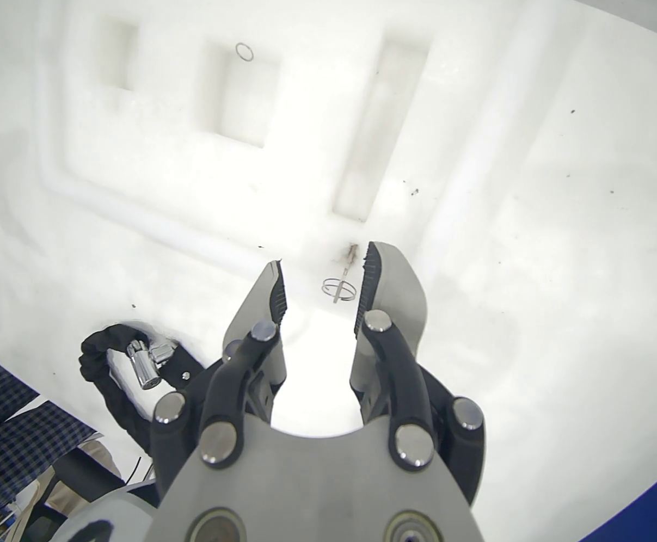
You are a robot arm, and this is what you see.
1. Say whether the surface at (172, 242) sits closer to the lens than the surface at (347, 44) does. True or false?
False.
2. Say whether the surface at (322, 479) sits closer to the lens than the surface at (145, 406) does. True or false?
True.
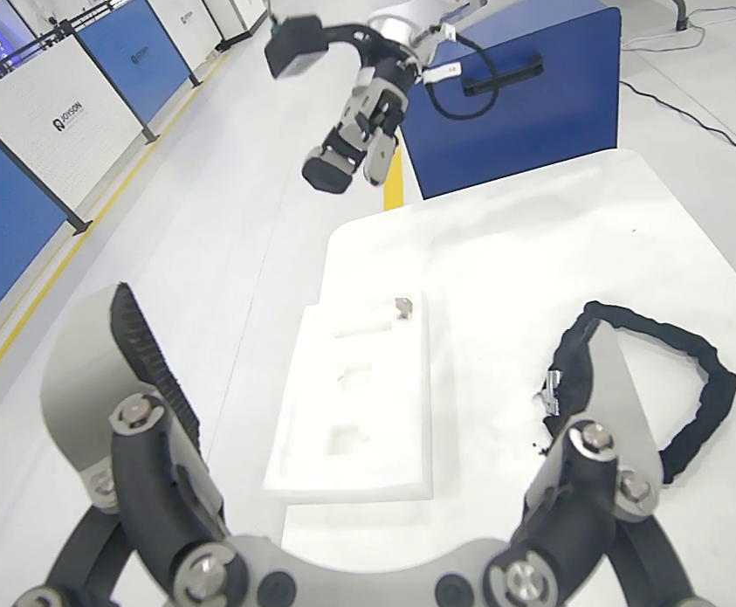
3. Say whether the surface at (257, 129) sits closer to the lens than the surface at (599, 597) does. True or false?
False.
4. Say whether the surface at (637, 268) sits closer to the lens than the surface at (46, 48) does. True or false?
True.
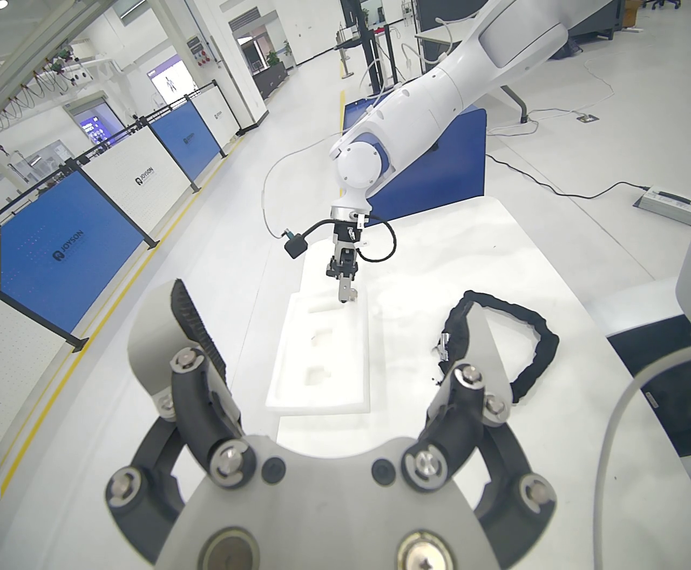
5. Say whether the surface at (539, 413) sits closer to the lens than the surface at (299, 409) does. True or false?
True.
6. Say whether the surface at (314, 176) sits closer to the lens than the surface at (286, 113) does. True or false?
True.
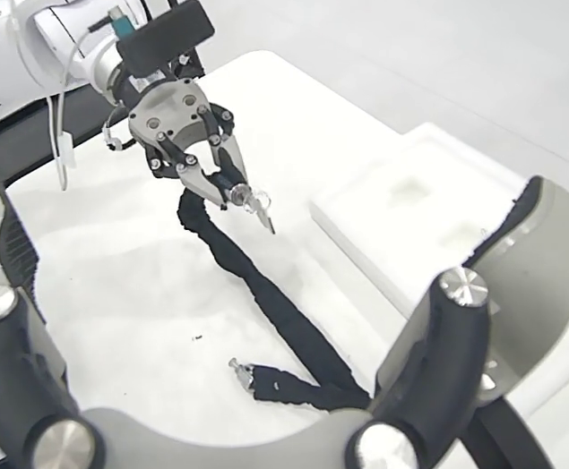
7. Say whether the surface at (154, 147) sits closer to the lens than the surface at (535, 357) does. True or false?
False.
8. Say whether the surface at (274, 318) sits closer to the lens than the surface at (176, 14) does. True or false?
False.
